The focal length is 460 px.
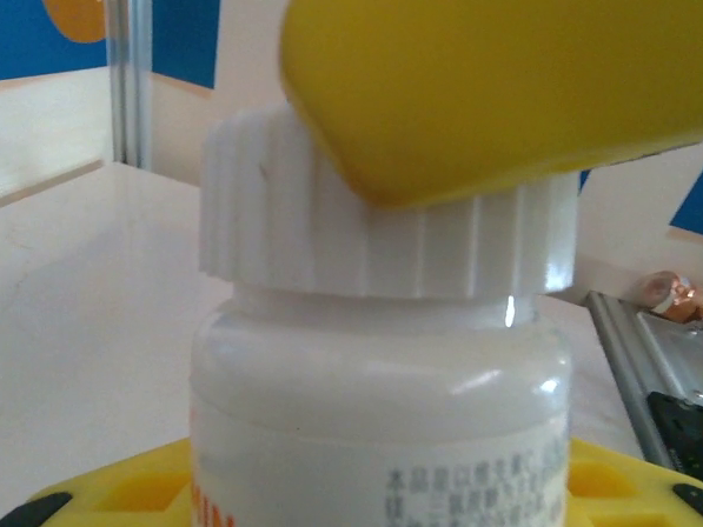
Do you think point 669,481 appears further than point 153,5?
No

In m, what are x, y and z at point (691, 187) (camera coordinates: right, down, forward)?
(0.432, -0.096, 0.574)

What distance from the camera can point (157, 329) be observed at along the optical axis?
0.411 m

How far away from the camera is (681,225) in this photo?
597 millimetres

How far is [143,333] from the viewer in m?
0.405

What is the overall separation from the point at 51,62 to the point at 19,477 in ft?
1.581

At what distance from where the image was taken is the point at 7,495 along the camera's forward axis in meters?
0.271

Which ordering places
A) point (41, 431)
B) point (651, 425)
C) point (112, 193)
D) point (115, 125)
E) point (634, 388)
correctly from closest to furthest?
point (41, 431) → point (651, 425) → point (634, 388) → point (112, 193) → point (115, 125)

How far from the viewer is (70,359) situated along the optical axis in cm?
36.4

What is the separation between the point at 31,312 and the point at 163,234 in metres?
0.176

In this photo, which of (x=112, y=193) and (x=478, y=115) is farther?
(x=112, y=193)

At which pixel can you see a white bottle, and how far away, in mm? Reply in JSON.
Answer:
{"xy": [384, 421], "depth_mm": 40}

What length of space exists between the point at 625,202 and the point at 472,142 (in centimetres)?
66.8

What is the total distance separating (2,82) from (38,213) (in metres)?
0.141

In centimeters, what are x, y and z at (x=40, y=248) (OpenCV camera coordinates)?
(-31.5, -1.5, 47.2)

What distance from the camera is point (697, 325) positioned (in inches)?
23.66

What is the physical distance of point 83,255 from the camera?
18.83 inches

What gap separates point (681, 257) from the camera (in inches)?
24.24
